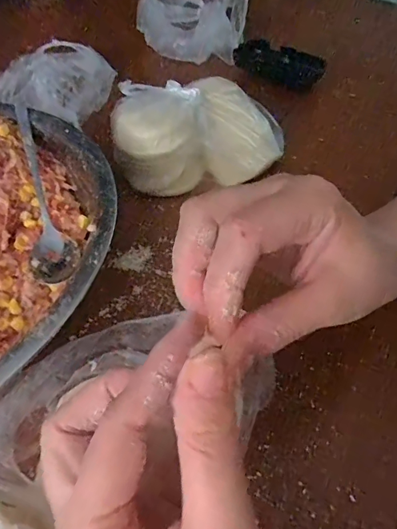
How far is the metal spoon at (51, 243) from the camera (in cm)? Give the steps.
Edge pixels: (23, 105), (41, 282)
Actual size across the line of sight: about 13.3 cm
Size in the image = sqrt((41 - 23)^2 + (282 - 105)^2) = 178 px
Focal length: about 430 px
Depth = focal length * actual size / size in the image = 430 * 13.3 / 178 = 32.1 cm
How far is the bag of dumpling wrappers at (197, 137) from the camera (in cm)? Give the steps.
Edge pixels: (111, 138), (284, 138)
Actual size across the line of sight: about 15.7 cm
Size in the image = 284 - 111 = 173 px
Depth = focal length * actual size / size in the image = 430 * 15.7 / 173 = 39.0 cm
